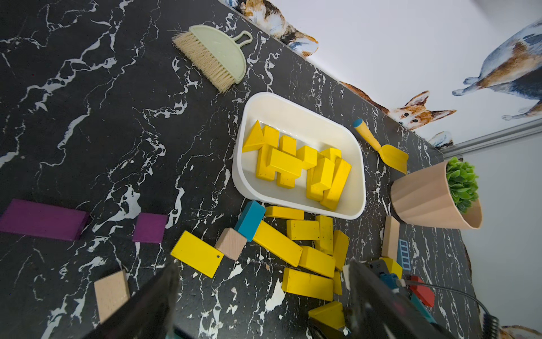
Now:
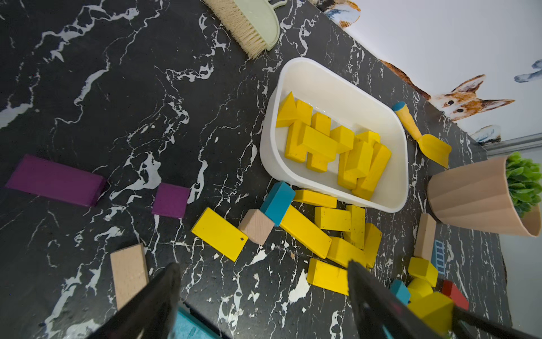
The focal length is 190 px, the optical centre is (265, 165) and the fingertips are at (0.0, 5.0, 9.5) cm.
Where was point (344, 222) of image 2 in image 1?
[313, 231]
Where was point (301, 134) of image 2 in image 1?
[268, 156]
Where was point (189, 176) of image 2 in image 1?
[167, 203]
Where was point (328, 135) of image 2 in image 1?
[294, 155]
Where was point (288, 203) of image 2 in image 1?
[260, 220]
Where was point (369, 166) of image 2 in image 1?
[332, 179]
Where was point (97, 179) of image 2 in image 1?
[80, 214]
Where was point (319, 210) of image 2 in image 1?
[289, 223]
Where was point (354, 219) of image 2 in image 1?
[322, 227]
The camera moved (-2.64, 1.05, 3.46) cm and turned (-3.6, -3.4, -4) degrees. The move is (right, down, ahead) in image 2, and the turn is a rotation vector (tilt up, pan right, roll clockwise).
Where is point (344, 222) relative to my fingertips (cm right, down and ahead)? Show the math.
Same point in image 1: (313, 231)
Lens distortion: small
Without the rotation = (313, 231) rotated by (3.6, 3.4, 4) degrees = (320, 222)
Parallax in x = 320 - 344 = -24 px
Pixels from centre = 320 - 265 = 55 px
Depth = (focal length · move right - pixels from centre · move ahead) / parallax = (190 · (-2.64) - 55 · 3.46) / (-24) = (-501.6 - 190.3) / (-24) = -691.9 / (-24) = 28.8 cm
Right of the camera ≈ 12.0 cm
Down from the camera ≈ 8.1 cm
From the fingertips = (right, down, depth) - fingertips = (12.0, 8.1, 28.8) - (0.0, 5.0, 9.5) = (12.0, 3.1, 19.3) cm
Between the fingers? no
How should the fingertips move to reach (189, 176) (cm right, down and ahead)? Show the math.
Same point in image 1: (167, 203)
Lens distortion: small
Without the rotation = (167, 203) rotated by (3.6, 3.4, 4) degrees = (180, 184)
Parallax in x = 180 - 189 = -9 px, too small to triangulate
Estimated depth ≈ 22.9 cm
Right of the camera = (x - centre x) · depth / focal length = (189 - 265) · 22.9 / 190 = -9.2 cm
Down from the camera = (y - centre y) · depth / focal length = (176 - 165) · 22.9 / 190 = 1.3 cm
From the fingertips = (right, down, depth) - fingertips = (-9.2, 1.3, 22.9) - (0.0, 5.0, 9.5) = (-9.2, -3.7, 13.4) cm
Between the fingers? no
